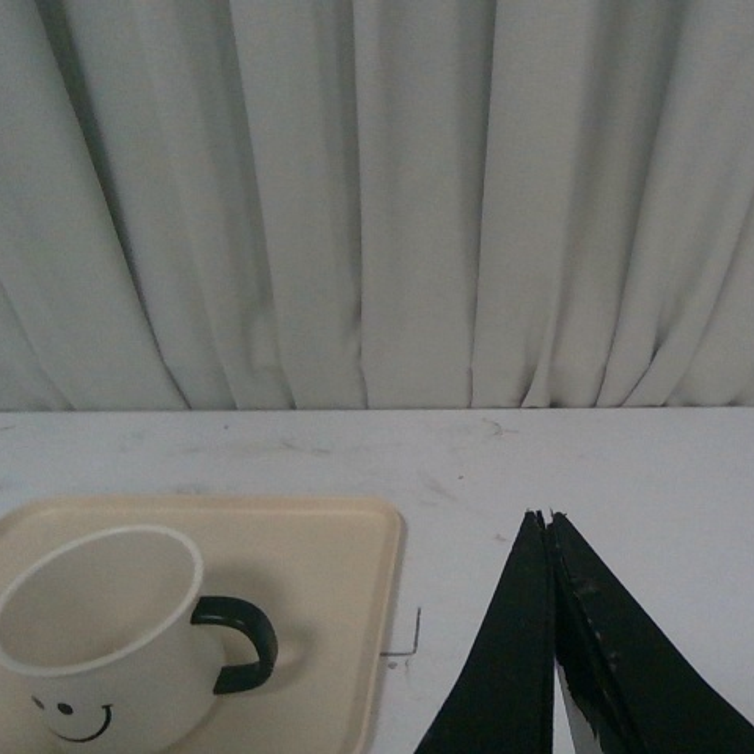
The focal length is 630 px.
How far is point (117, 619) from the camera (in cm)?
36.6
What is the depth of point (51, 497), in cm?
49.5
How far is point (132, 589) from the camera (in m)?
0.360
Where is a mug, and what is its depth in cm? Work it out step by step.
Position in the image: (96, 624)
Edge pixels: (62, 546), (194, 724)
Size in the image = √((194 − 62)² + (724 − 546)²) = 222 px
True size ≈ 11.7 cm
Distance from the camera = focal length × true size ÷ size in the image = 630 × 11.7 ÷ 222 = 33.2 cm
